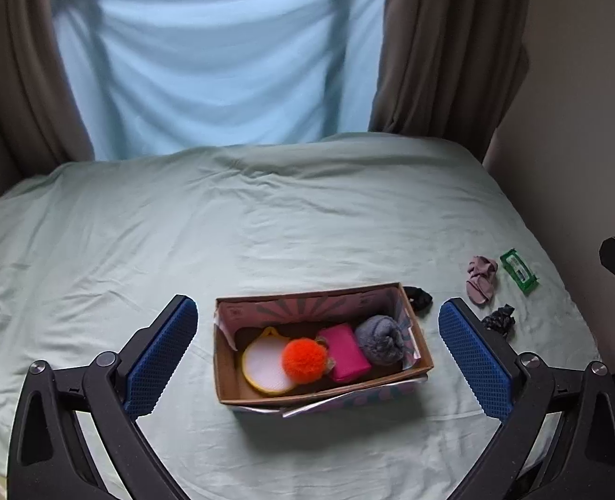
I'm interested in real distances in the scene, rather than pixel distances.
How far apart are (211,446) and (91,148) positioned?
1.194 metres

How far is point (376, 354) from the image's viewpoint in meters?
0.442

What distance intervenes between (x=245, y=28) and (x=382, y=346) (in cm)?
100.9

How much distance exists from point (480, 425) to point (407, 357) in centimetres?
21.0

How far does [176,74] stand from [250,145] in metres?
0.433

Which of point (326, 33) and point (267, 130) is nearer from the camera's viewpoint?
point (326, 33)

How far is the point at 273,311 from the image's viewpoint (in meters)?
0.481

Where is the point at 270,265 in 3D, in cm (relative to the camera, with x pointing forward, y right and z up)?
(61.1, -7.8, -3.3)

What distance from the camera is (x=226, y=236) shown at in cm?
65.3

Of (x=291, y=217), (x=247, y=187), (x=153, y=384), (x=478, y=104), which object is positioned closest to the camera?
(x=153, y=384)

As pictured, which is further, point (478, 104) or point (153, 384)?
point (478, 104)

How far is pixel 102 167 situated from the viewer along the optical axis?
78.5 centimetres

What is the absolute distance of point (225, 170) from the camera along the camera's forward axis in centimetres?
79.0

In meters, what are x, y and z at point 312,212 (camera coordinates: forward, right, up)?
(0.711, 0.013, 0.092)

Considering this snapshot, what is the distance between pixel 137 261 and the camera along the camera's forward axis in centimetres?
58.9

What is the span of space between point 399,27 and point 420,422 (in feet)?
3.236

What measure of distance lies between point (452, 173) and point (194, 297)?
2.685ft

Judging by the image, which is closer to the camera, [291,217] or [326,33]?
[291,217]

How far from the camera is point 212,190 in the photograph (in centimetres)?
74.5

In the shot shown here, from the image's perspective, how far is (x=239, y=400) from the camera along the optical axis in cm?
34.3

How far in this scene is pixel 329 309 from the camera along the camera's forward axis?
49.8cm

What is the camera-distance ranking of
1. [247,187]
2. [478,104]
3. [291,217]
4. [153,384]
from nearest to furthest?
[153,384] < [291,217] < [247,187] < [478,104]

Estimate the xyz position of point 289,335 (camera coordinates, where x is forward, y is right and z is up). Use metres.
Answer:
(0.507, -0.033, -0.156)
